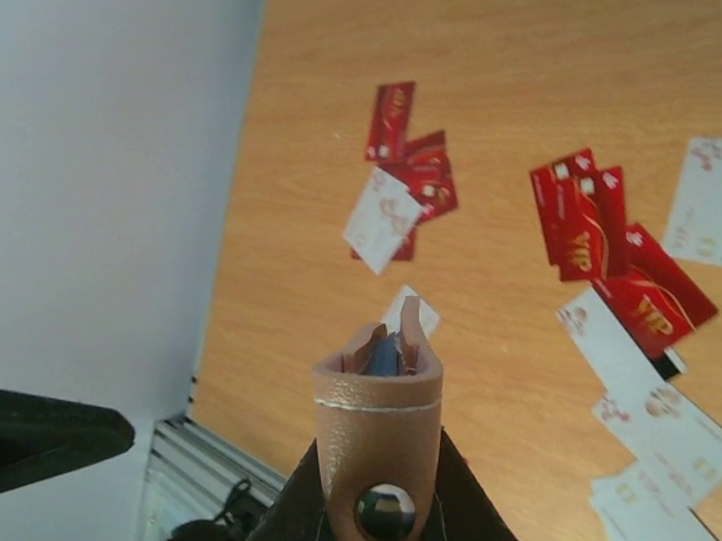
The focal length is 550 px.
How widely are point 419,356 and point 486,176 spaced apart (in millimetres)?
431

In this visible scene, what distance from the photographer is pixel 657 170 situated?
386mm

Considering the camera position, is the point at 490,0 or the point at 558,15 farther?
the point at 490,0

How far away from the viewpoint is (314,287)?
62.2 centimetres

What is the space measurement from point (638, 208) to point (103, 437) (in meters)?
0.376

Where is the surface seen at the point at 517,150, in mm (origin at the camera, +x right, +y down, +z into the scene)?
(136, -104, 465)

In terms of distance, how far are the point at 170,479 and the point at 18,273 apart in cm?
34.3

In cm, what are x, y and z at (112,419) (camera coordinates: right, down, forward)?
(-7.0, 4.2, 15.4)

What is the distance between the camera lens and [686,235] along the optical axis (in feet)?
1.207

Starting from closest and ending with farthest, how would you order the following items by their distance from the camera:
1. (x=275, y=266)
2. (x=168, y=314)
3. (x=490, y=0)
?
(x=490, y=0), (x=275, y=266), (x=168, y=314)

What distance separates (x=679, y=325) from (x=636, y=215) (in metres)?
0.085

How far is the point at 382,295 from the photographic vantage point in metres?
0.552

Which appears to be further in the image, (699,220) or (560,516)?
(560,516)

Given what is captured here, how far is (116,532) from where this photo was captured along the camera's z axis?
2.611ft

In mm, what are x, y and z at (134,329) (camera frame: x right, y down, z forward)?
(-316, 83, 769)

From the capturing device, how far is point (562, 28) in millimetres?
449

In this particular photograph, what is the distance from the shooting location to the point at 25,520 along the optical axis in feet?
2.307

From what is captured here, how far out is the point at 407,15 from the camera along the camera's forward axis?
57.1 centimetres

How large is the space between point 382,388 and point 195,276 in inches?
31.60

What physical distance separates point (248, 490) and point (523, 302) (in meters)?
0.409

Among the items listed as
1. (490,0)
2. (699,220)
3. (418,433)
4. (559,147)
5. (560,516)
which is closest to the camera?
(418,433)

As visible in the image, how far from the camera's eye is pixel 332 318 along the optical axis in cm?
59.7

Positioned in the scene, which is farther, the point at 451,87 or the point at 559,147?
the point at 451,87
